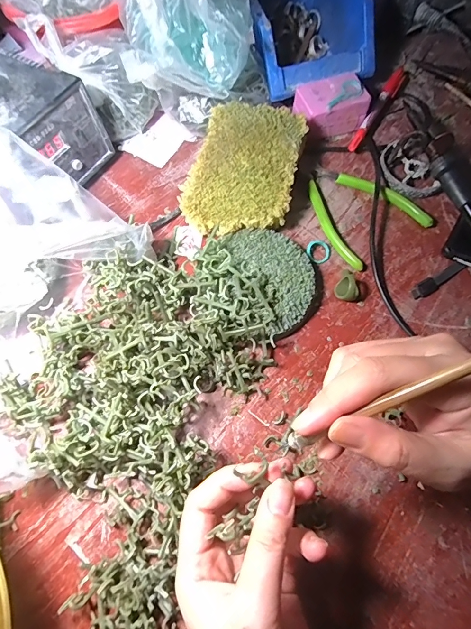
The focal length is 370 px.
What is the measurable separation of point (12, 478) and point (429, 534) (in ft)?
0.957

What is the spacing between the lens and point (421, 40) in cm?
47.7

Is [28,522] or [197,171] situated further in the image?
[197,171]

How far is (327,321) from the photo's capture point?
0.334m

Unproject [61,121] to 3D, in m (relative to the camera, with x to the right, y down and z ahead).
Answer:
(-0.150, -0.166, 0.323)

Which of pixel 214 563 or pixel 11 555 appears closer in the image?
pixel 214 563

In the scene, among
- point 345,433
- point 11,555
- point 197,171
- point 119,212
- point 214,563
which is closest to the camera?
point 345,433

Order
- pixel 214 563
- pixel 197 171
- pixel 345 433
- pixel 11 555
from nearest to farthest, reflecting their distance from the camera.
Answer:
pixel 345 433 → pixel 214 563 → pixel 11 555 → pixel 197 171

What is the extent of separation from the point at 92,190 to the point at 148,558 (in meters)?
0.337

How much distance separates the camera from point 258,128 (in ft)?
1.158

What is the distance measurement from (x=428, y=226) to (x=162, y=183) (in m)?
0.271

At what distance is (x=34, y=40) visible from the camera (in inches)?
14.09

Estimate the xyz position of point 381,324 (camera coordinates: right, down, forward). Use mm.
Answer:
(129, 9, 333)

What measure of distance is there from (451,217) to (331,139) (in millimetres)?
151

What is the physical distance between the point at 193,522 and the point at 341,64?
0.454 m

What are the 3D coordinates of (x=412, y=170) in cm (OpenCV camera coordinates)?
(18.6, -15.2, 39.5)

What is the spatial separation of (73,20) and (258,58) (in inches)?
7.51

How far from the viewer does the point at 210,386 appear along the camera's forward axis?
309mm

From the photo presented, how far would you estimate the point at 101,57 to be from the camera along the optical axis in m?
0.358

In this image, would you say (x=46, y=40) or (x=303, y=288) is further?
(x=46, y=40)

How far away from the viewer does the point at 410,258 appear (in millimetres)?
358

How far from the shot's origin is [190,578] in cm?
20.5

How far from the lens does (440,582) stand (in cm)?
26.0
